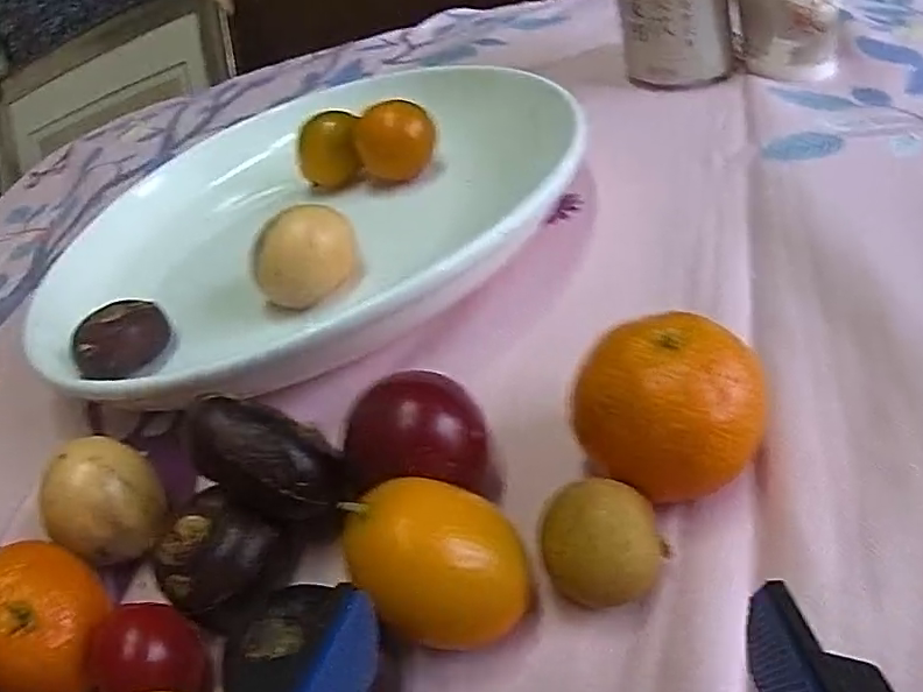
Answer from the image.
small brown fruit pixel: (601, 545)
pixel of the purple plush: No purple plush visible.
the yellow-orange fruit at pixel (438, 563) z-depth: 14 cm.
